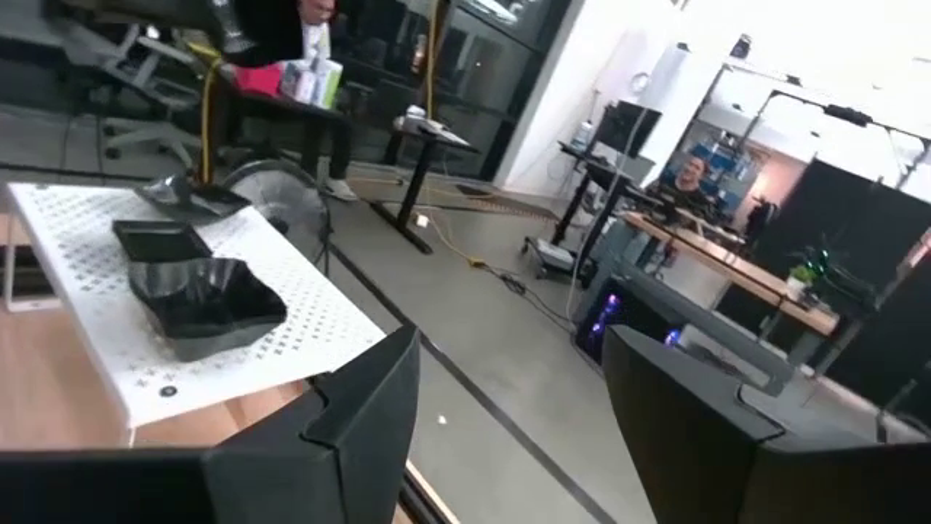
1. how far forward must the claw go to be level with the small rounded black dish seen at [214, 310]
Measure in centimeters. Reply in plain English.
About 24 centimetres.
2. How far left or right should I steer the arm to line up with the small rounded black dish seen at [214, 310] (centimeters)? Reply in plain English.
Best guess: 22 centimetres left.
